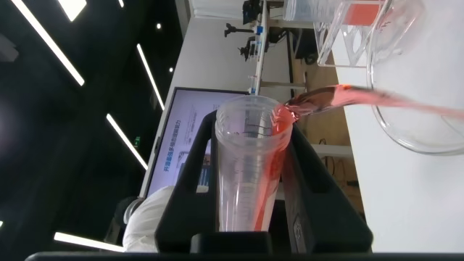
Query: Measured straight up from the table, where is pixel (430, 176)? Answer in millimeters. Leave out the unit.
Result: 0
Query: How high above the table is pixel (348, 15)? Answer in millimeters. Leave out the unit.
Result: 57
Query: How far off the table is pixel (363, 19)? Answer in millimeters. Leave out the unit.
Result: 41
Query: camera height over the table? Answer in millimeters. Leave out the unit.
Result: 162
